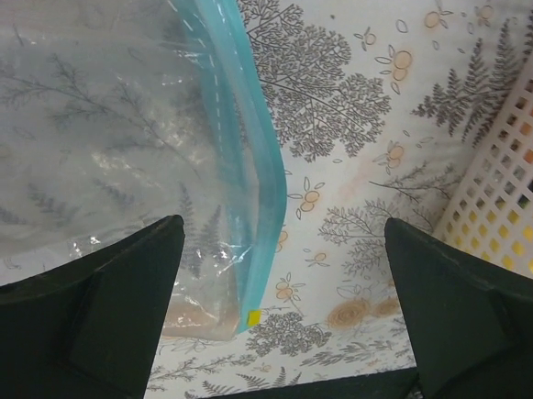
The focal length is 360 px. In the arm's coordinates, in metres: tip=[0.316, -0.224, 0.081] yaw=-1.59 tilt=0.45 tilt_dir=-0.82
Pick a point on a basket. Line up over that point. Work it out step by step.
Basket: at (516, 211)
Spot straight below the gripper: (247, 155)
Gap right in the image: about 0.132 m
Gap up in the image: about -0.022 m
Image right, in the arm's axes = (cos(yaw), sin(yaw)) = (cos(-1.59), sin(-1.59)) = (-0.019, -1.000)
Image up, in the arm's axes = (-sin(yaw), cos(yaw)) = (1.000, -0.019)
Move = gap right * image right + gap up * image up = 0.132 * (-0.019, -1.000) + (-0.022) * (1.000, -0.019) = (-0.025, -0.132) m
New position = tip + move = (0.316, -0.224) + (-0.025, -0.132) = (0.291, -0.356) m
Distance to move = sqrt((-0.025)^2 + (-0.132)^2) = 0.134 m
Lined up already (within 0.02 m)? 0.134 >= 0.02, so no
